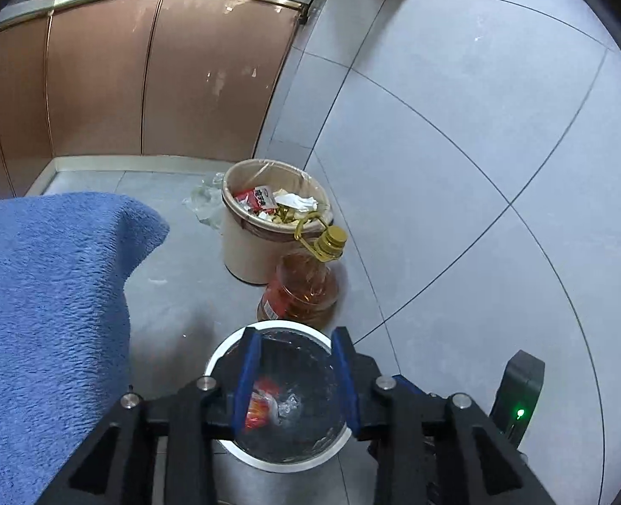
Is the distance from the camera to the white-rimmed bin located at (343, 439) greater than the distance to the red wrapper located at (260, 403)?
no
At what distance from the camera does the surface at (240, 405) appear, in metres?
0.072 metres
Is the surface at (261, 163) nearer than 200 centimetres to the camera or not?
yes
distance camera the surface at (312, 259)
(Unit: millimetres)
594 millimetres
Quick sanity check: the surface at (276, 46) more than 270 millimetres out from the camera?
yes
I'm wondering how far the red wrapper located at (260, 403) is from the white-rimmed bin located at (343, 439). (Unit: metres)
0.204 metres
